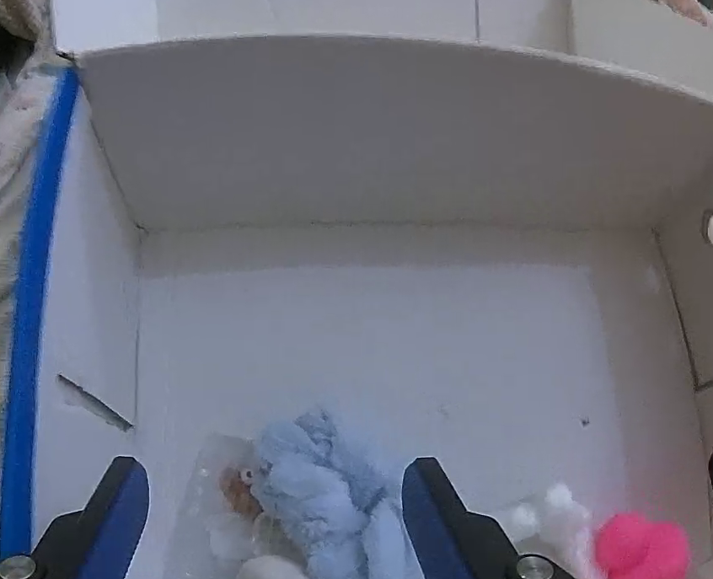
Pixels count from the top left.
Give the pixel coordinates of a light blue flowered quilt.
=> No light blue flowered quilt in view, so I can't say.
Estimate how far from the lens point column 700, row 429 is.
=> 26 centimeters
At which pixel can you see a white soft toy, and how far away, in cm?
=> column 555, row 519, 20 centimeters
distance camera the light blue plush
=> 18 centimeters
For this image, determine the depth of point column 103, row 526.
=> 8 centimeters
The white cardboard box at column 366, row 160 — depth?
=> 23 centimeters
